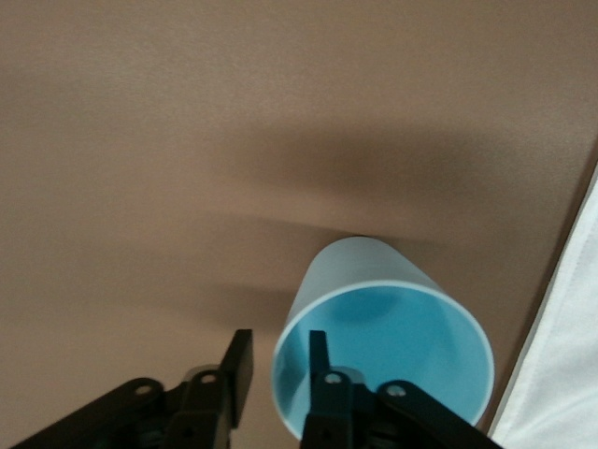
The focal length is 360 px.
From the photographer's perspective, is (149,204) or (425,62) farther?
(149,204)

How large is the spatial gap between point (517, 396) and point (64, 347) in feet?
0.922

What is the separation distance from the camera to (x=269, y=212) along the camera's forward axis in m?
0.196

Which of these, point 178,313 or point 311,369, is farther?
point 178,313

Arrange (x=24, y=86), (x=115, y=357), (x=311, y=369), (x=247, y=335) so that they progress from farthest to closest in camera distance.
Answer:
1. (x=115, y=357)
2. (x=24, y=86)
3. (x=247, y=335)
4. (x=311, y=369)

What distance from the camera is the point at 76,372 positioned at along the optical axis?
228 millimetres

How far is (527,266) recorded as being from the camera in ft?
0.654

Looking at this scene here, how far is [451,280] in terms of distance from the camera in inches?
8.00

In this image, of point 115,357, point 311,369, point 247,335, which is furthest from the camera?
point 115,357

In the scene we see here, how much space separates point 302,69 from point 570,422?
263mm

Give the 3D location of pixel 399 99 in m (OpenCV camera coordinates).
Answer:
(0.048, -0.064, 0.179)

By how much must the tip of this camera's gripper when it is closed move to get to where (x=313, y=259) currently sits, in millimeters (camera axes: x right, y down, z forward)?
(17, -45, 38)

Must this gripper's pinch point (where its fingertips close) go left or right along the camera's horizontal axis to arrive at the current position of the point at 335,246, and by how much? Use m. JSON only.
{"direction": "right", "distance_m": 0.028}

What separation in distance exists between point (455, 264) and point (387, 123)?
86 mm

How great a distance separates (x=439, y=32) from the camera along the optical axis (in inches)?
6.70

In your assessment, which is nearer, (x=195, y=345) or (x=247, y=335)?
(x=247, y=335)

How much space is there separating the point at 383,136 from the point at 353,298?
0.301 ft

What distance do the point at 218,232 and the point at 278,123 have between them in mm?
67

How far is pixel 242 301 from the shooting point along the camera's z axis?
0.693 feet

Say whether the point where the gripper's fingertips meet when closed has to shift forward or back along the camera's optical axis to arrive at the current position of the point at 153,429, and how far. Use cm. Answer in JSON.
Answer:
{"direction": "back", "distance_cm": 5.7}

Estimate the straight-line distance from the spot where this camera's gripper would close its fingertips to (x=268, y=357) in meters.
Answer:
0.061

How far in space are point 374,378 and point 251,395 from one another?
0.092 metres

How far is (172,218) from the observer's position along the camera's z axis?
7.84 inches

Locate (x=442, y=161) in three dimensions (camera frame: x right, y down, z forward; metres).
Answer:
(0.072, -0.035, 0.186)

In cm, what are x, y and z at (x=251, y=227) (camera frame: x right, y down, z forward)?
(-2.7, 0.0, 19.9)

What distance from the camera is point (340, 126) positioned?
18.3 cm

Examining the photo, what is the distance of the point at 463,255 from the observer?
19.9cm
